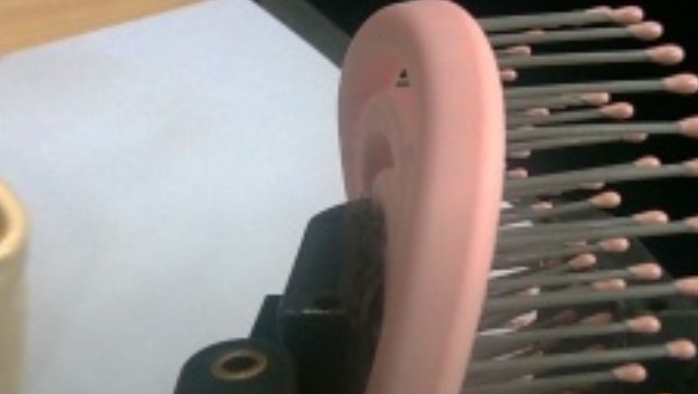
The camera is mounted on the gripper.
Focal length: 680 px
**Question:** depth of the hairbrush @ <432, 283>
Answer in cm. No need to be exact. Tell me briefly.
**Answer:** Approximately 6 cm.

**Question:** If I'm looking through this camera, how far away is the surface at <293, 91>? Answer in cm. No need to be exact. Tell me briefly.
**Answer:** Maybe 48 cm.

